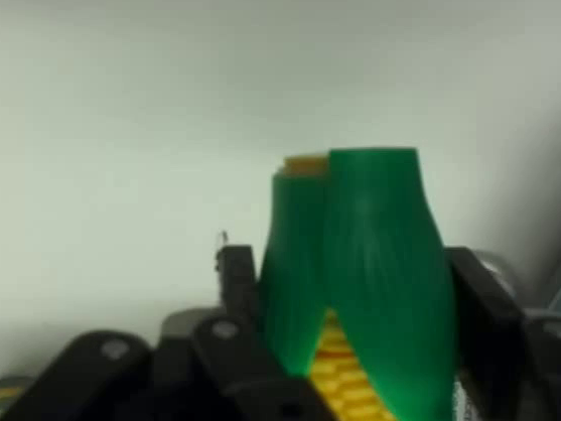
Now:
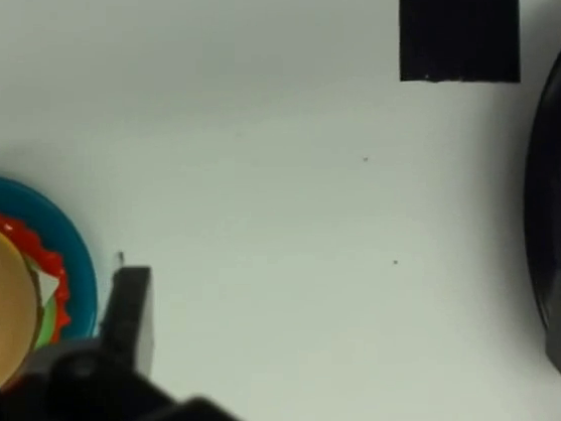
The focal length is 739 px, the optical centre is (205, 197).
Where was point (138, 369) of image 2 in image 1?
on the gripper
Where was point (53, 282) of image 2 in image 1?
out of view
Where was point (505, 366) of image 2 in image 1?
out of view
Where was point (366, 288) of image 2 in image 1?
out of view
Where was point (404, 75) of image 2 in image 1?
out of view
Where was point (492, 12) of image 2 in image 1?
out of view
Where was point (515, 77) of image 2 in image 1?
out of view
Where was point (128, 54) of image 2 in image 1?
out of view
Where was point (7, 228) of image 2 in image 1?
out of view
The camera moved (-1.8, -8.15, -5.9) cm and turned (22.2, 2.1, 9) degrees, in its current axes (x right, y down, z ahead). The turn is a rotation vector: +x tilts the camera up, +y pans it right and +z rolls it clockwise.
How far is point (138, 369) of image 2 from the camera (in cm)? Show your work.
In image 1: it moves with the camera, so can't triangulate
Estimated depth ≈ 12.6 cm
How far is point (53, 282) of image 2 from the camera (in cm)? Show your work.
In image 1: out of view, so can't triangulate
Estimated depth ≈ 27.6 cm
